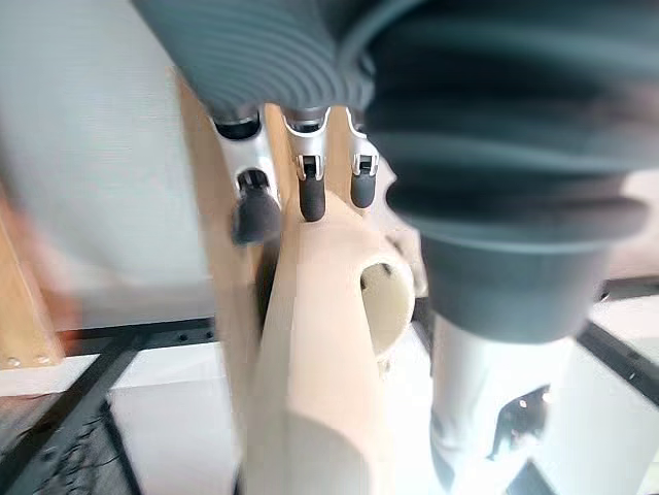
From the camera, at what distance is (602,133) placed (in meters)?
0.052

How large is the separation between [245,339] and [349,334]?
0.181 feet

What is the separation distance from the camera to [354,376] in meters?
0.079

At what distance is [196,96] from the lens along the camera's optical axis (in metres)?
0.086

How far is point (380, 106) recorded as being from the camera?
2.41 inches

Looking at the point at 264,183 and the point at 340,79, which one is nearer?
the point at 340,79

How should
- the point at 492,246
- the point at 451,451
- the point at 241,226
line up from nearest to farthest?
1. the point at 492,246
2. the point at 451,451
3. the point at 241,226

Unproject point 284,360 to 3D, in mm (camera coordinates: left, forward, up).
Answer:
(15, 83, -28)

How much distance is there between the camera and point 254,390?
82 mm

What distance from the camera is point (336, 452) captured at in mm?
63

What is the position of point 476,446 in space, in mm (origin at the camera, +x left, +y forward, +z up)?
(-35, 79, -49)

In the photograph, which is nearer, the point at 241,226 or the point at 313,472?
the point at 313,472

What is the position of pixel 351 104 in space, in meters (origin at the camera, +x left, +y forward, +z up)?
(-0.002, 0.070, 0.034)

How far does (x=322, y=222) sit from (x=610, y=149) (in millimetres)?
108

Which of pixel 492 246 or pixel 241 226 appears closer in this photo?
pixel 492 246

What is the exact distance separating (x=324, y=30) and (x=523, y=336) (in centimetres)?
7.2

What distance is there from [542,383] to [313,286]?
6.8 cm

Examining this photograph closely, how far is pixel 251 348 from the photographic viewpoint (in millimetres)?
128

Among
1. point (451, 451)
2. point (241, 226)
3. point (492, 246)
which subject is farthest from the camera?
point (241, 226)

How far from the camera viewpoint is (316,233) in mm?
137

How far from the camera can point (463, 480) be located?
0.271 feet

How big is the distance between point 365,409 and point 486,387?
29 millimetres
